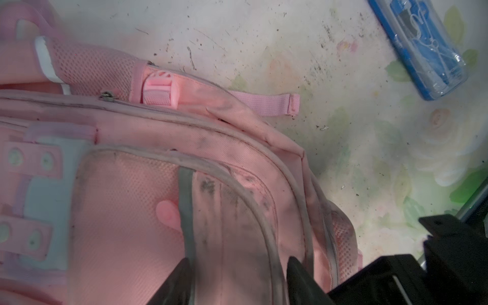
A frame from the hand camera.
Between the blue case at (434,62) and the image centre, which has the smaller pixel x-coordinate, the object or the centre? Answer: The centre.
Which vertical rule-of-thirds line is the blue case at (434,62) nearer to: left or right? Answer: Right.
